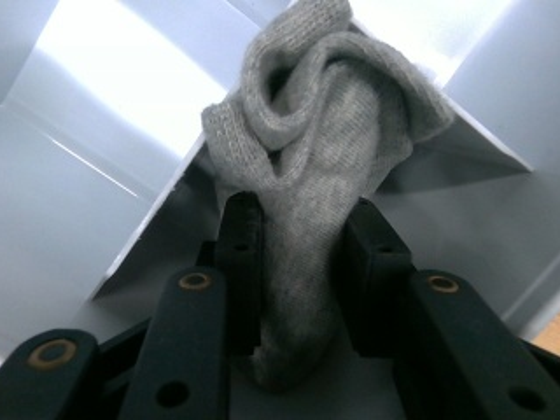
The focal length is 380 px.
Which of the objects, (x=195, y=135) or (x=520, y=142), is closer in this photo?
(x=520, y=142)

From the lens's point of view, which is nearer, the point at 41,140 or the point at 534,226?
the point at 534,226

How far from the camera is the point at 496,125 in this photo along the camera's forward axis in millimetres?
99

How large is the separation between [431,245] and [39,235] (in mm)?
92

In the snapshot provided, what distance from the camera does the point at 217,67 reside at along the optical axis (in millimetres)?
121

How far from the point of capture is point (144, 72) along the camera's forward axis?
4.68 inches

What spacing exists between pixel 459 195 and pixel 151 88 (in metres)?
0.10

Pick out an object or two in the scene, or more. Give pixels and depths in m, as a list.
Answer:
- white tray [0, 210]: 0.083 m

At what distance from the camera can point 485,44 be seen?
124mm

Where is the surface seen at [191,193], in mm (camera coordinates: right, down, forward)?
(-30, -6, 126)

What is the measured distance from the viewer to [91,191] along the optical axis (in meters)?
0.11

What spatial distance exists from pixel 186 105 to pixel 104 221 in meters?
0.04

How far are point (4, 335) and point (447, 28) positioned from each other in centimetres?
14.2

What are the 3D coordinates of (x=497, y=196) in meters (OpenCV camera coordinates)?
(0.048, -0.003, 0.085)

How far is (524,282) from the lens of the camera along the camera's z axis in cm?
6.8

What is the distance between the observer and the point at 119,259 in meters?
0.08

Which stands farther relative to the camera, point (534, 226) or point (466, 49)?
point (466, 49)

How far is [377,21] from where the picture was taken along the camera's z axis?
122 mm
